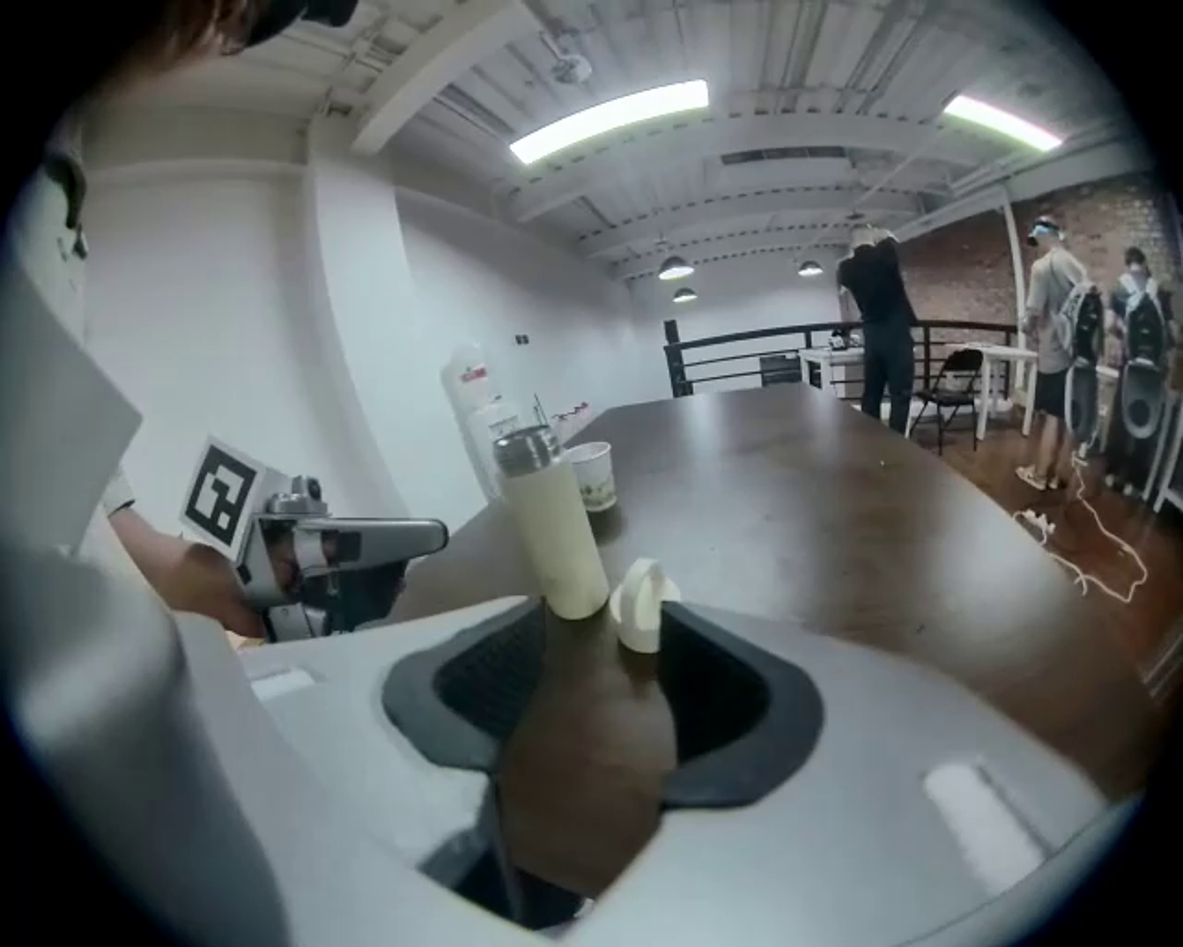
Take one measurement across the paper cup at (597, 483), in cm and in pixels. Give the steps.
Actual span ≈ 10.5 cm
Endpoints: (584, 443), (606, 509)
Span in the image = √((606 - 584)² + (509 - 443)²) = 70 px
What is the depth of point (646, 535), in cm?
33.2
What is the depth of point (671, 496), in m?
0.40
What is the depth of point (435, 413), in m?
1.38
